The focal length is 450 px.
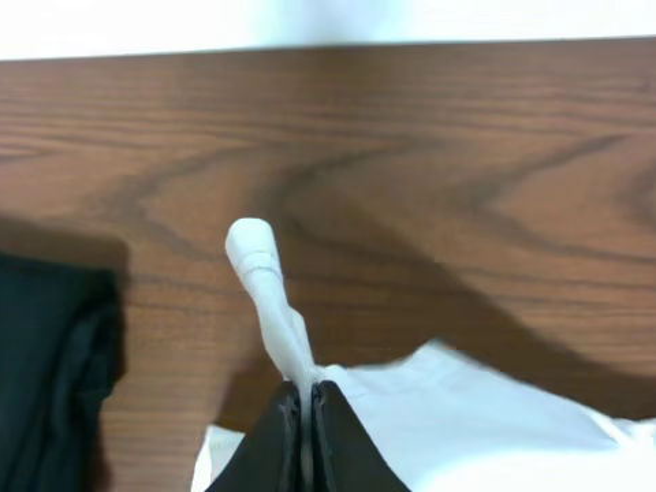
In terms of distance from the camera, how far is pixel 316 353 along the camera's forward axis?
0.24 meters

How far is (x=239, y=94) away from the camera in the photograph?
26.6 centimetres

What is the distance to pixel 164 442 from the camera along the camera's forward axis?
8.83 inches

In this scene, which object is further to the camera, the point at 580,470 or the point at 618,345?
the point at 618,345

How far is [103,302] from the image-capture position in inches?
8.40

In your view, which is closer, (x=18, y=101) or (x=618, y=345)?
(x=618, y=345)

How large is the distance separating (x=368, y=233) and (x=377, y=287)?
0.101 ft

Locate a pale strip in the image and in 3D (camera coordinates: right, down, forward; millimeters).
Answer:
[275, 25], at (-31, -131, 260)

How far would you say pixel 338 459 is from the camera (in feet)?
0.20

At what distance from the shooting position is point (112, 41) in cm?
26.5

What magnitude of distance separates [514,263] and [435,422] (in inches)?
3.87

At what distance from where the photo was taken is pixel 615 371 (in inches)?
9.29

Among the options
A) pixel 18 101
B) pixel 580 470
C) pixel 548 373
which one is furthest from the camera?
pixel 18 101

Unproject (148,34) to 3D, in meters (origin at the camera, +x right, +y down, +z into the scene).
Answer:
(-0.109, -0.128, 0.262)

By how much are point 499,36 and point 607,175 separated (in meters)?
0.10

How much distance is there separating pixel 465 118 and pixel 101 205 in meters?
0.22

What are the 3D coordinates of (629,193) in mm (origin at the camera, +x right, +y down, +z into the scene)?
(170, -30, 256)

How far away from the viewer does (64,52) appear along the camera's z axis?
26.8cm
